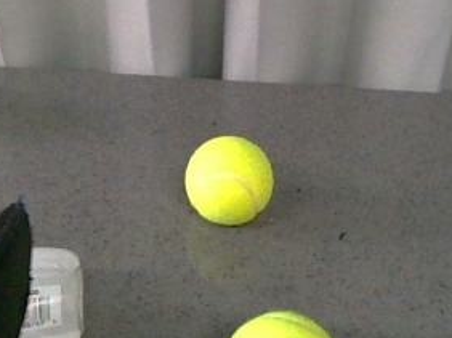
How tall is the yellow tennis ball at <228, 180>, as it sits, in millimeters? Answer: 63mm
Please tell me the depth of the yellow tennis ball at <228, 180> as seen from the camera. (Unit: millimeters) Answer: 469mm
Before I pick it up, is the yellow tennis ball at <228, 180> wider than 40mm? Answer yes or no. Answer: Yes
